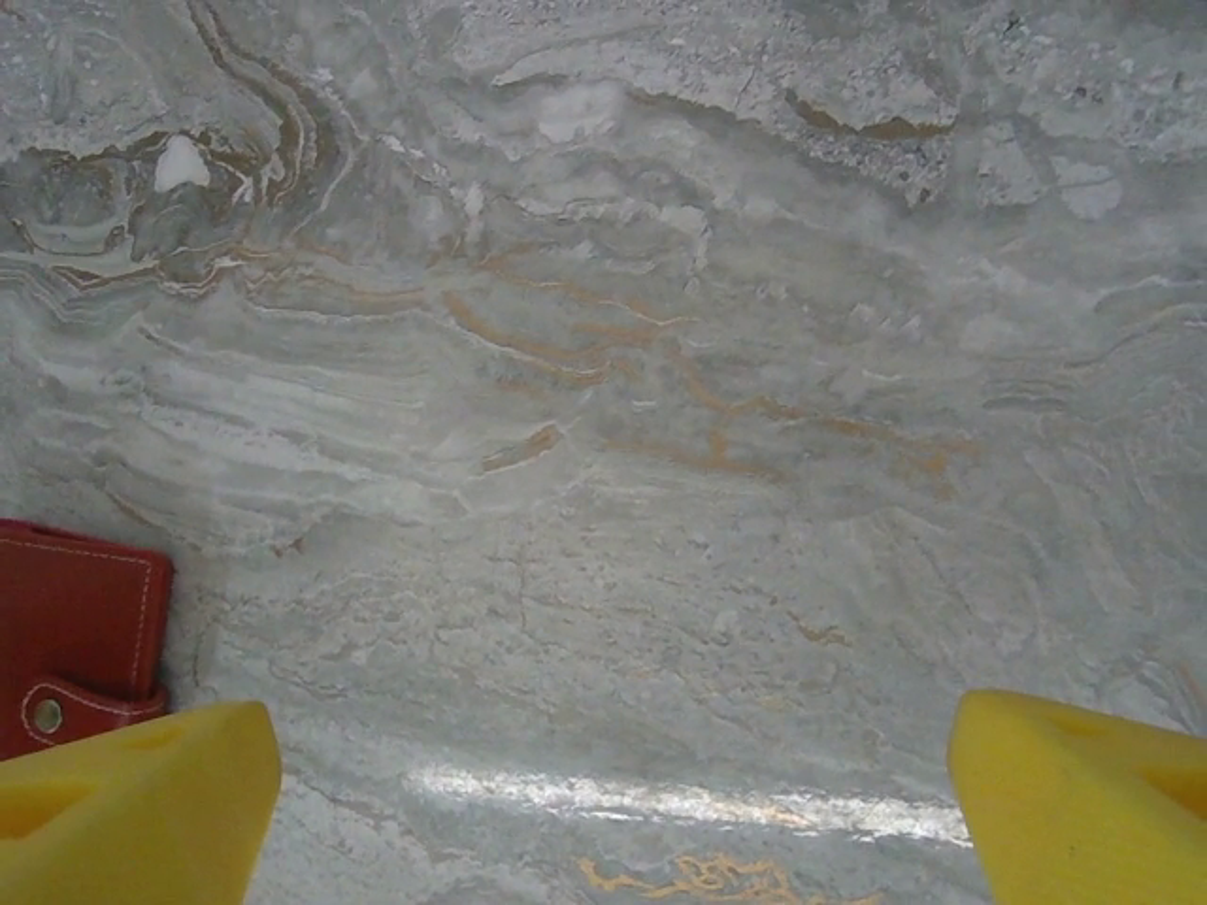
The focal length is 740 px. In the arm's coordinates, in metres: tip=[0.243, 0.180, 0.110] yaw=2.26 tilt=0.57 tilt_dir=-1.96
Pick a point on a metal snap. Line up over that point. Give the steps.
Metal snap: pixel (48, 715)
Spot straight below the gripper: (725, 610)
Offset right in the picture ≈ -0.204 m
Offset up in the picture ≈ -0.034 m
Picture right, in the arm's axes = (cos(yaw), sin(yaw)) = (cos(2.26), sin(2.26)) = (-0.636, 0.772)
Picture up, in the arm's axes = (-sin(yaw), cos(yaw)) = (-0.772, -0.636)
Move = offset right · picture right + offset up · picture up = -0.204 · (-0.636, 0.772) + (-0.034) · (-0.772, -0.636) = (0.156, -0.136) m
New position = tip + move = (0.243, 0.180) + (0.156, -0.136) = (0.399, 0.044) m
Distance to move = √(0.156² + (-0.136)²) = 0.207 m
Already lined up (within 0.02 m)? 0.207 ≥ 0.02, so no
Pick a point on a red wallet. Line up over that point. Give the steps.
Red wallet: pixel (82, 598)
Spot straight below the gripper: (725, 610)
Offset right in the picture ≈ -0.196 m
Offset up in the picture ≈ 0.001 m
Picture right, in the arm's axes = (cos(yaw), sin(yaw)) = (cos(2.26), sin(2.26)) = (-0.636, 0.772)
Picture up, in the arm's axes = (-sin(yaw), cos(yaw)) = (-0.772, -0.636)
Move = offset right · picture right + offset up · picture up = -0.196 · (-0.636, 0.772) + 0.001 · (-0.772, -0.636) = (0.124, -0.152) m
New position = tip + move = (0.243, 0.180) + (0.124, -0.152) = (0.367, 0.028) m
Distance to move = √(0.124² + (-0.152)²) = 0.196 m
Already lined up (within 0.02 m)? 0.196 ≥ 0.02, so no
